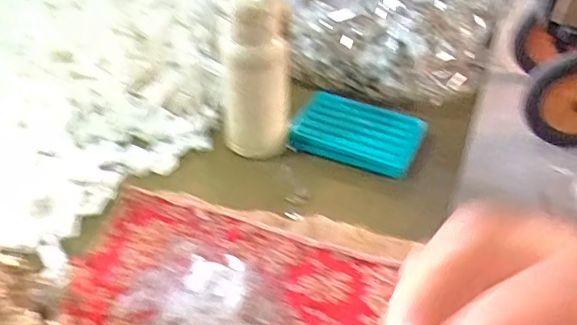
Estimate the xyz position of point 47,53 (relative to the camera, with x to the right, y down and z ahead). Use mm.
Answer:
(-293, -132, 619)

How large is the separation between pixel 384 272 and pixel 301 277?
6.9 cm

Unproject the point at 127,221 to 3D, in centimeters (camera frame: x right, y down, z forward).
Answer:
(-14.8, 5.4, 46.7)

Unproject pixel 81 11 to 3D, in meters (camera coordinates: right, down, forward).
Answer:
(-0.264, -0.192, 0.649)

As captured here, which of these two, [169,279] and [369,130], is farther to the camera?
[369,130]

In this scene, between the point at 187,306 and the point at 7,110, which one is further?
the point at 7,110

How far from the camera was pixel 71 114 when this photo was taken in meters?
0.575

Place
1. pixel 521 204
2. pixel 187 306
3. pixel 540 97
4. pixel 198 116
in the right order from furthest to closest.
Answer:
pixel 540 97 > pixel 521 204 > pixel 198 116 > pixel 187 306

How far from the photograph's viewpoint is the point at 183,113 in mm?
605

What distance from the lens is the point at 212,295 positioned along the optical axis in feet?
1.316

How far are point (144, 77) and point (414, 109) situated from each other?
0.332m

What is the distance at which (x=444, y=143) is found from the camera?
57.1 cm

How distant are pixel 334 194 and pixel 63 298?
26.1 cm

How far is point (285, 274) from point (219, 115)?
0.802 ft

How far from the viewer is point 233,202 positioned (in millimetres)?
509

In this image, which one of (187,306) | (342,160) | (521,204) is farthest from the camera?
(521,204)

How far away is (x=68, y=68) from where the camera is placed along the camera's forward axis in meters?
0.608

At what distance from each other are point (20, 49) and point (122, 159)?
0.704ft

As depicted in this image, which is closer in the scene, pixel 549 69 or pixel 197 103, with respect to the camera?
pixel 197 103

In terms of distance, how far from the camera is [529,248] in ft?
0.469

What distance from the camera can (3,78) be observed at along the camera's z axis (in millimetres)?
590

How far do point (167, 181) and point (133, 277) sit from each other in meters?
0.135

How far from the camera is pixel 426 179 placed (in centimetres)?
52.4
